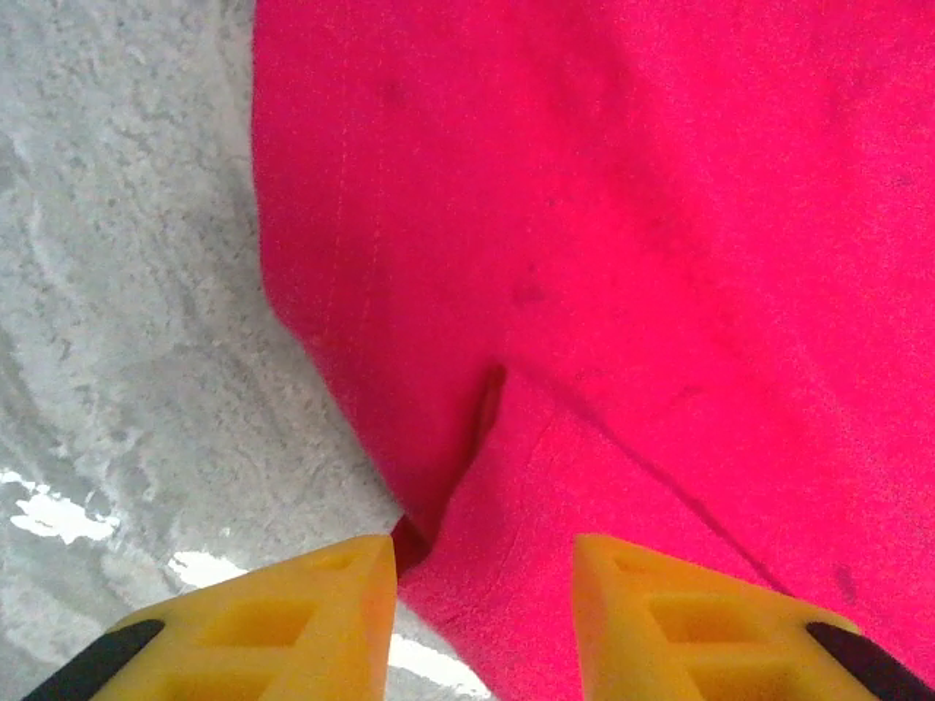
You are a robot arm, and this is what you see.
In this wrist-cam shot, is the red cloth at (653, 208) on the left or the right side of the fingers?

right

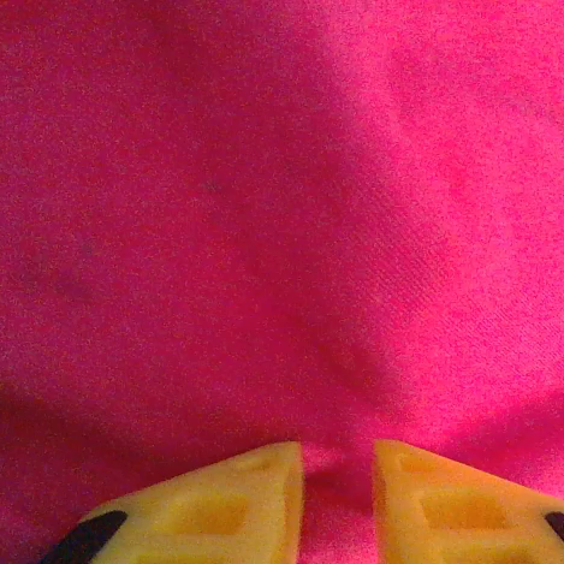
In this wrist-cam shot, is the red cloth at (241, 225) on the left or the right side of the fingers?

left

